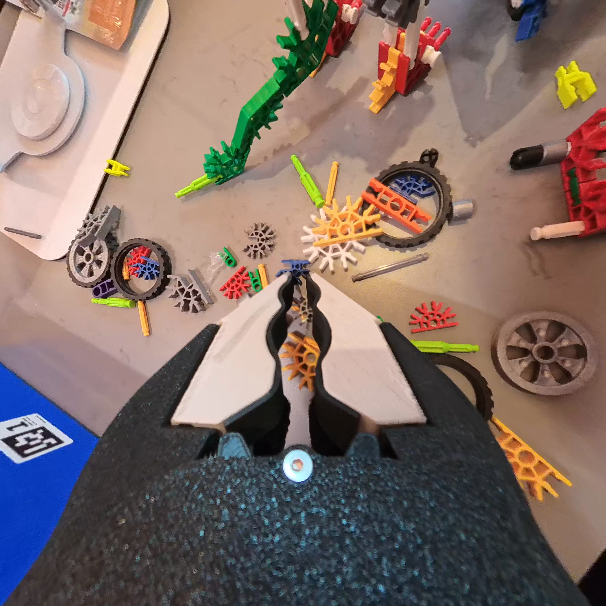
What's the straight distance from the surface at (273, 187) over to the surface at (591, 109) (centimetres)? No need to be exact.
about 16 centimetres
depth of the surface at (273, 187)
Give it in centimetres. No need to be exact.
about 16 centimetres
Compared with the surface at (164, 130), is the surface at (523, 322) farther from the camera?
no
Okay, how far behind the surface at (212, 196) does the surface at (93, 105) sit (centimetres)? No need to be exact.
about 3 centimetres
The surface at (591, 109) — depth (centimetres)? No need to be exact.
about 12 centimetres
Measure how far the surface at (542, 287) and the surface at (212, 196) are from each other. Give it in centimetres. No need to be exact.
about 20 centimetres
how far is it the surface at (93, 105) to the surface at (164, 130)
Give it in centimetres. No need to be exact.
about 7 centimetres
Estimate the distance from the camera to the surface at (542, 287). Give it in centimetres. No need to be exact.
about 12 centimetres
